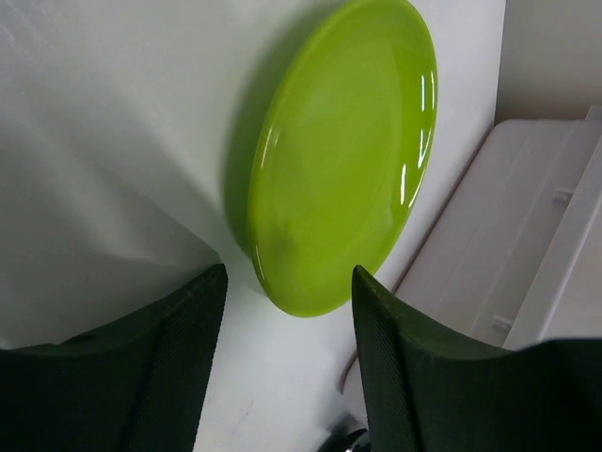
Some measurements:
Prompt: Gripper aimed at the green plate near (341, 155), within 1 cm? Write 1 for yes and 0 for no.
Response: 0

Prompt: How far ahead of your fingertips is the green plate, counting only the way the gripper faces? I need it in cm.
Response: 6.0 cm

